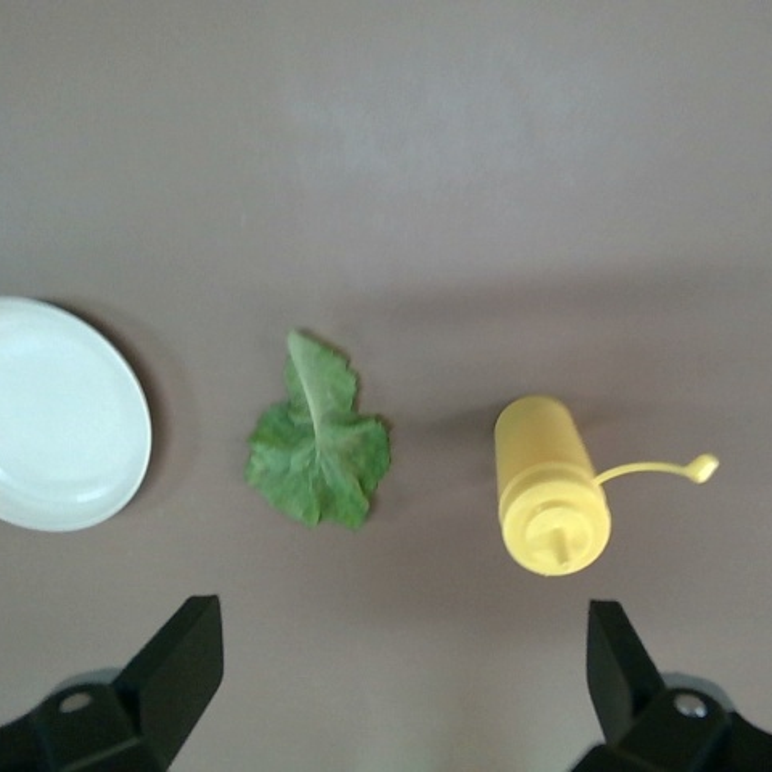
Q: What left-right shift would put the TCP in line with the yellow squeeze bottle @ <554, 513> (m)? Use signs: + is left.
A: -0.069
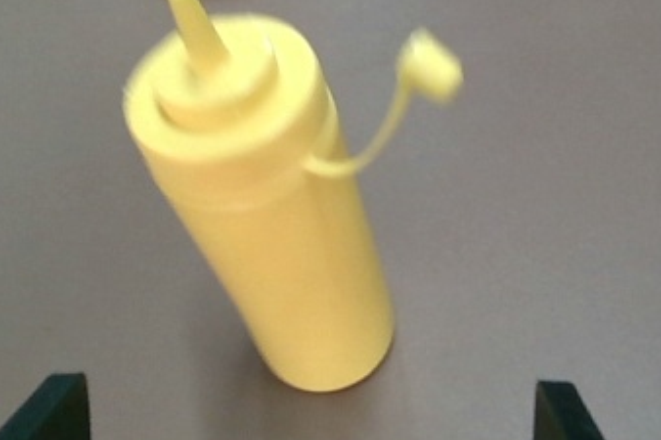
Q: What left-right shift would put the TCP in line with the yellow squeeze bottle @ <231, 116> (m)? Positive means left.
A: 0.028
